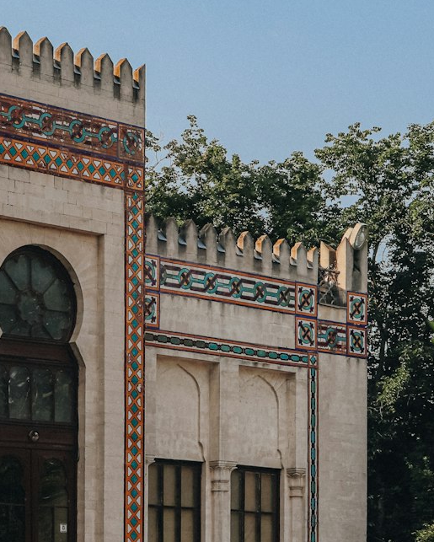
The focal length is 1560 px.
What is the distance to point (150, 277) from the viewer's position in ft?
69.1

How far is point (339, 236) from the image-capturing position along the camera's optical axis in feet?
98.7

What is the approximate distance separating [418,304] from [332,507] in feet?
25.5

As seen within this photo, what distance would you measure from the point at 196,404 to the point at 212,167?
9.63 metres

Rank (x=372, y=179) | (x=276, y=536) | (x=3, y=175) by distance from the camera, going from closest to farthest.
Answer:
(x=3, y=175) → (x=276, y=536) → (x=372, y=179)

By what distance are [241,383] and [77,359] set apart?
344 centimetres

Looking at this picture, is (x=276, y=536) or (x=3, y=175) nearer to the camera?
(x=3, y=175)

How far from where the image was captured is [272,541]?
22.6 m

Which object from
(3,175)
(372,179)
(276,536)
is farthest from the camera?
(372,179)

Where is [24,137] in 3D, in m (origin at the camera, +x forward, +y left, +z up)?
(19.29, 2.40, 1.66)

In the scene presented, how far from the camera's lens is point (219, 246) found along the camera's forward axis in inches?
874

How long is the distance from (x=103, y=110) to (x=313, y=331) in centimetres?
518

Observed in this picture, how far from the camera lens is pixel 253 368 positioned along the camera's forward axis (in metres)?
22.6

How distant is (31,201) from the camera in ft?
63.2

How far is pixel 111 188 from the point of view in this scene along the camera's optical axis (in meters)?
20.4

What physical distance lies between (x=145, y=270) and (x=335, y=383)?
166 inches

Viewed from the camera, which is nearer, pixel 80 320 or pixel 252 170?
pixel 80 320

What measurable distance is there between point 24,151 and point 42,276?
5.40ft

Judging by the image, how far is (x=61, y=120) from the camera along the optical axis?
19814mm

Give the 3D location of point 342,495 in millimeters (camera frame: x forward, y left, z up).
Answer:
(23404, -1882, -3362)

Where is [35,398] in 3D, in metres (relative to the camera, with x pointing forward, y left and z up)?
(19.49, 2.28, -1.60)

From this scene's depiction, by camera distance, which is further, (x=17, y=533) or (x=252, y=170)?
(x=252, y=170)

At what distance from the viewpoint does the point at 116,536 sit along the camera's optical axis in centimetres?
1970
